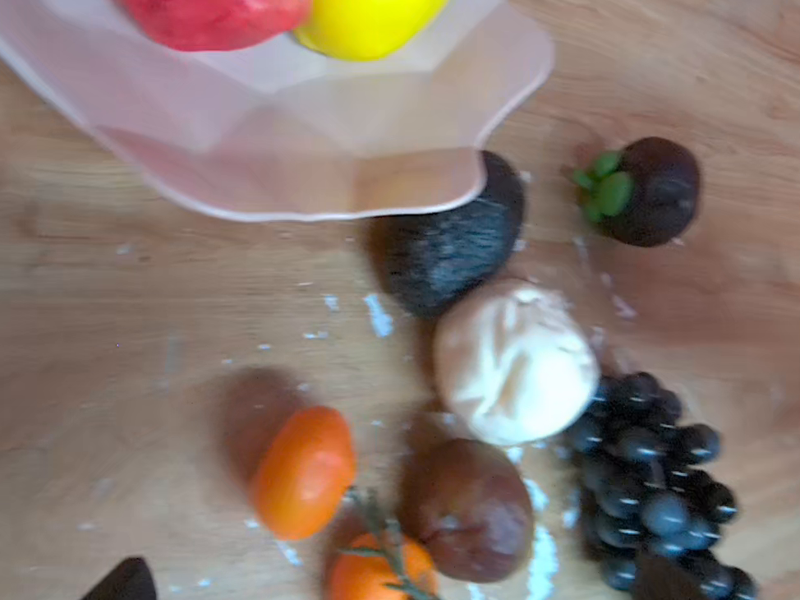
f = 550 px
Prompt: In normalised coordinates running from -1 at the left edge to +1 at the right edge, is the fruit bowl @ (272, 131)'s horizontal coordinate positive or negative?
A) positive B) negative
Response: B

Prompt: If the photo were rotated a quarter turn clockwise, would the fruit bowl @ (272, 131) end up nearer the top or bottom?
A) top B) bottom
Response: A

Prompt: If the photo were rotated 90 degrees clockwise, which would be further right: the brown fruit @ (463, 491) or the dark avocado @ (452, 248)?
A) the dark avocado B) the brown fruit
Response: A

